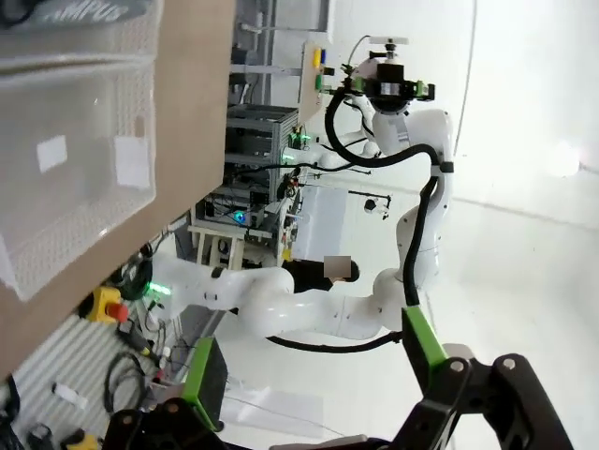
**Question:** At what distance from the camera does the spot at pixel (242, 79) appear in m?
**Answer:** 2.25 m.

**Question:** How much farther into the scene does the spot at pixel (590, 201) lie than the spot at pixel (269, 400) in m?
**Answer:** 2.12 m.

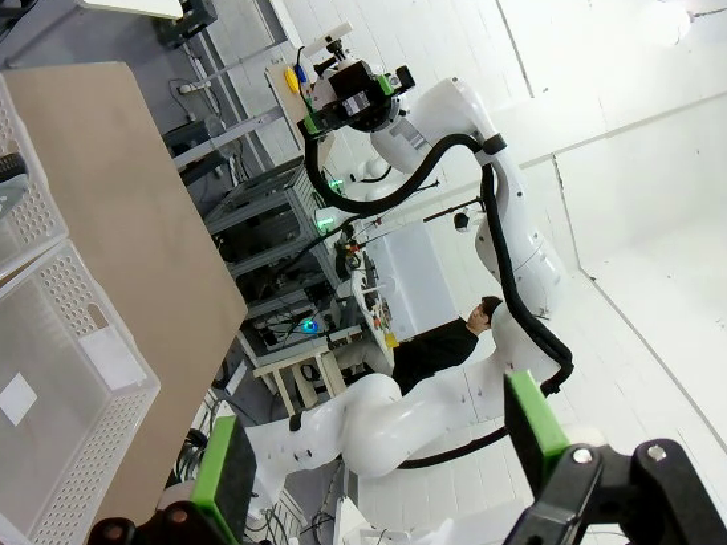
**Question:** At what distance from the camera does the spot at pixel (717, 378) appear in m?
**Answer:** 2.44 m.

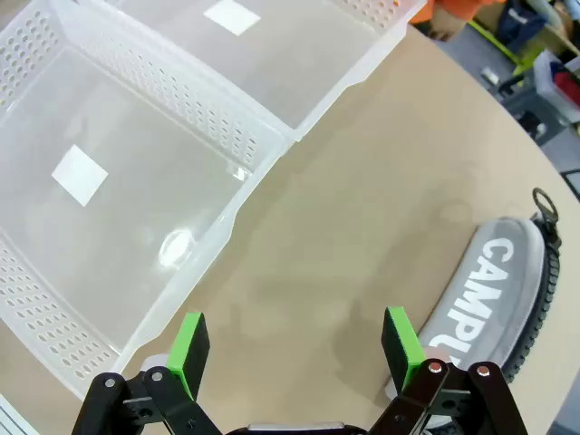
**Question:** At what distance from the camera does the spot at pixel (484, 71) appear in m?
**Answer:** 1.41 m.

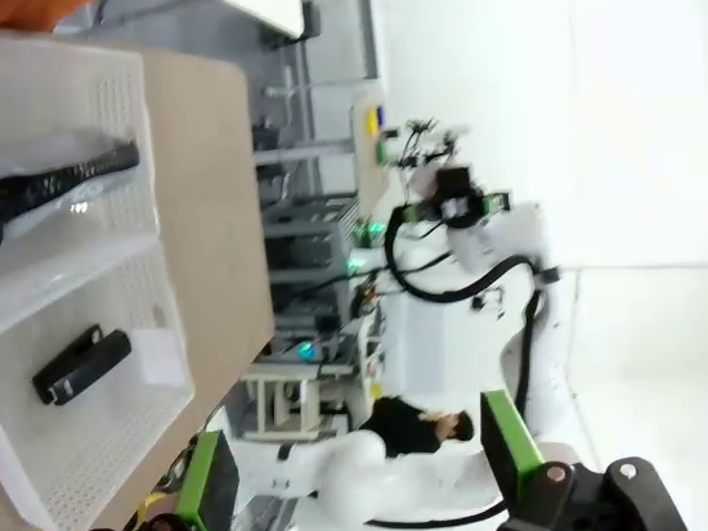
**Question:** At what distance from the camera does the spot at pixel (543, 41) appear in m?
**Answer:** 3.35 m.

